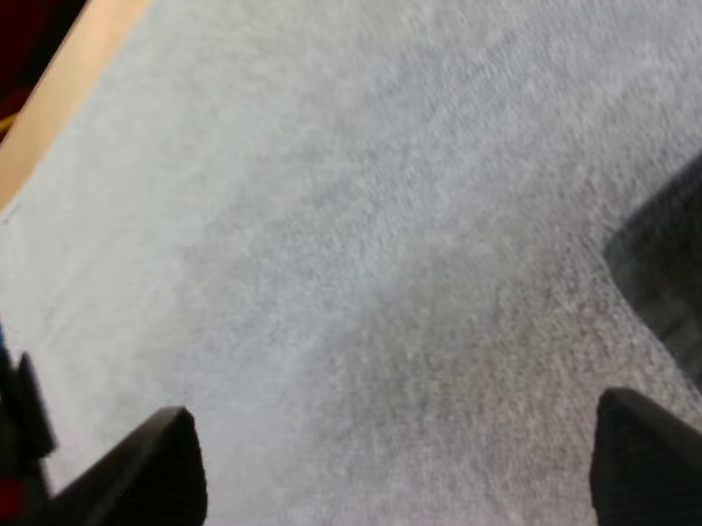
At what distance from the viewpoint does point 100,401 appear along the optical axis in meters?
0.40

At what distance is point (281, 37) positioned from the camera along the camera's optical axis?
32.7cm

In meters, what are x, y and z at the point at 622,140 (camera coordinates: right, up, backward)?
(0.089, 0.040, -0.229)

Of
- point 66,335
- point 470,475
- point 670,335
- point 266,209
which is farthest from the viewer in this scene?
point 66,335

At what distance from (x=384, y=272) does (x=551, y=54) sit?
103 millimetres

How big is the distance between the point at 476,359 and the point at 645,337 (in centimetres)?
6.0

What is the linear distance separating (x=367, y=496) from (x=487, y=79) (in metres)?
0.17

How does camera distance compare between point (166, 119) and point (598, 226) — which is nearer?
point (598, 226)

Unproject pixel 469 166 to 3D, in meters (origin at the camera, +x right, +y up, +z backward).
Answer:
(0.045, 0.037, -0.263)

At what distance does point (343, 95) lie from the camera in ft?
0.99

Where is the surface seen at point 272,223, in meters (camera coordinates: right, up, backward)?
(-0.036, 0.018, -0.324)

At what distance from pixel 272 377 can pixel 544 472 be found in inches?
5.17

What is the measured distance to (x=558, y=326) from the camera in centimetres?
23.9

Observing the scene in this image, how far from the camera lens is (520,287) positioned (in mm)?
248

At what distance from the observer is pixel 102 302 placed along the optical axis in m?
0.40

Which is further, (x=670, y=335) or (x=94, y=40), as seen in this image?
(x=94, y=40)

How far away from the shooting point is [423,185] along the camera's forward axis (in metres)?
0.28

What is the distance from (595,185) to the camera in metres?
0.23

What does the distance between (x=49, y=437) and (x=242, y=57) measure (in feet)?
0.84

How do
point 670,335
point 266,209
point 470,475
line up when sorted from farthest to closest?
point 266,209 > point 470,475 > point 670,335

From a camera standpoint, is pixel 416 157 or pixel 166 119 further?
pixel 166 119

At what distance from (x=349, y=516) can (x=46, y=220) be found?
27.7 centimetres

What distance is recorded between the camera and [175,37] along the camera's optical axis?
37.5 centimetres
